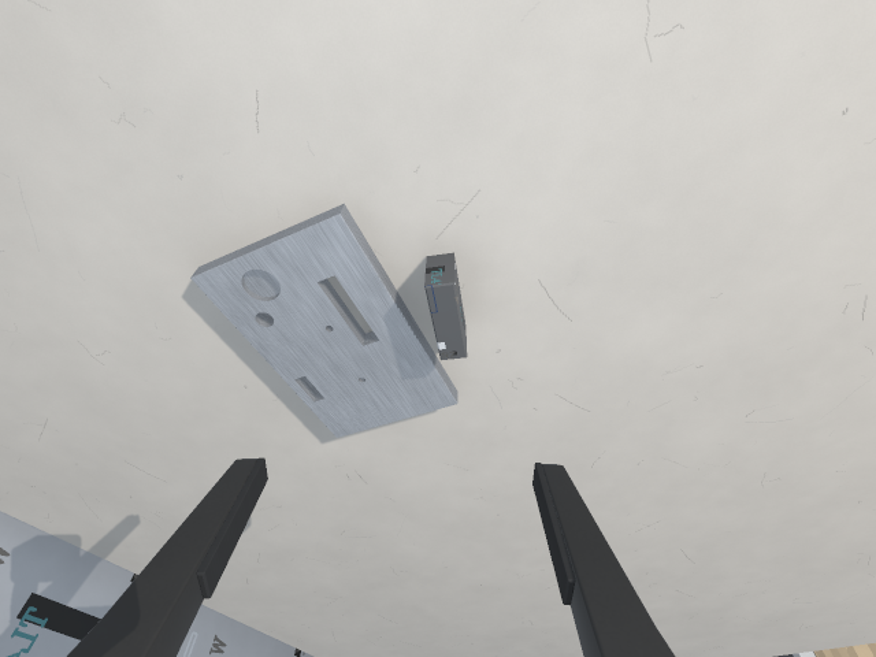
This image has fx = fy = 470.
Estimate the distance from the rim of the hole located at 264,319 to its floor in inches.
Approx. 0.4 inches.
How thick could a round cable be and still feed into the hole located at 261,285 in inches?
Approx. 0.8 inches.
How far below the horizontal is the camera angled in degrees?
Approx. 50 deg.
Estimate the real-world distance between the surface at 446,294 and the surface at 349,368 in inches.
Approx. 3.7 inches.
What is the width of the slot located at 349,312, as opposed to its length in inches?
Approx. 0.4 inches.
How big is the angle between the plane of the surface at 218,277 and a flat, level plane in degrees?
Approx. 1 deg.
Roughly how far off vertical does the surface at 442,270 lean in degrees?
Approx. 0 deg.
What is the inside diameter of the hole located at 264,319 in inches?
Approx. 0.4 inches.
